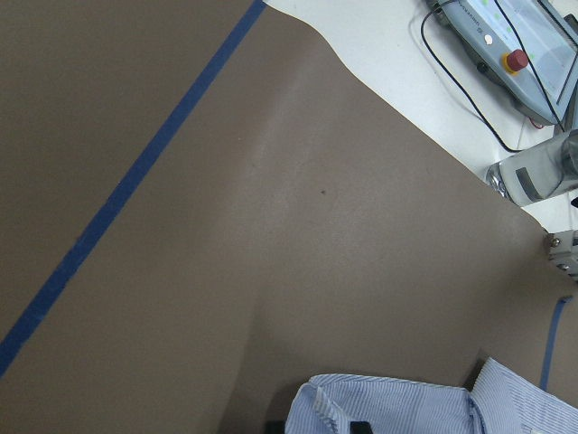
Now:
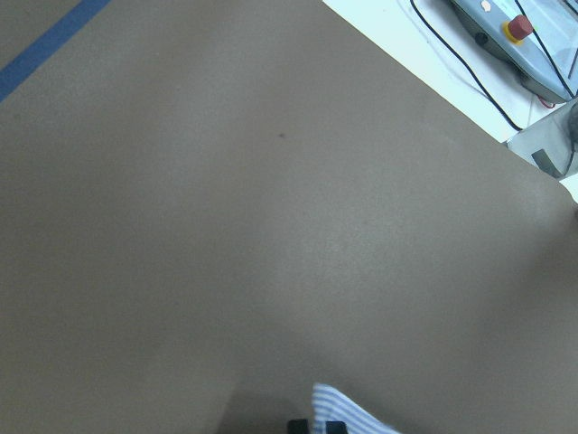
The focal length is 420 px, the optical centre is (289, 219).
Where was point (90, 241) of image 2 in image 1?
[201, 280]
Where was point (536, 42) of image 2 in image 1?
[531, 72]
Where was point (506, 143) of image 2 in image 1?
[496, 165]
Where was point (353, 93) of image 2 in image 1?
[375, 152]
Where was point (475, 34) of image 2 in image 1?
[477, 63]
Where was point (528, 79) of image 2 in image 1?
[522, 105]
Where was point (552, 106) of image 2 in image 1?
[540, 127]
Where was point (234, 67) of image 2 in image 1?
[289, 140]
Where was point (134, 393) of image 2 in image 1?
[232, 380]
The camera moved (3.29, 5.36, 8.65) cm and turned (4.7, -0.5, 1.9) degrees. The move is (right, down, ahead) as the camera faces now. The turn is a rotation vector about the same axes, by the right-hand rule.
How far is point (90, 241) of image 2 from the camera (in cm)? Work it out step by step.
Same point in image 1: (201, 280)
Lens distortion: small
Without the rotation = (201, 280) rotated by (-4.7, 0.5, -1.9) degrees = (206, 318)
Disparity in x = 206 - 90 = 116 px
Pixels from centre = 206 - 289 = -83 px
Depth = (focal length * move right - pixels from centre * move ahead) / disparity = (420 * 3.29 - (-83) * 8.65) / 116 = (1381.8 - (-717.95)) / 116 = 2099.75 / 116 = 18.1 cm
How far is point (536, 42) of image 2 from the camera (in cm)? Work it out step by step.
Same point in image 1: (531, 72)
Lens distortion: small
Without the rotation = (531, 72) rotated by (-4.7, 0.5, -1.9) degrees = (525, 101)
Disparity in y = 101 - 42 = 59 px
Pixels from centre = 101 - 219 = -118 px
Depth = (focal length * move down - pixels from centre * move ahead) / disparity = (420 * 5.36 - (-118) * 8.65) / 59 = (2251.2 - (-1020.7)) / 59 = 3271.9 / 59 = 55.5 cm
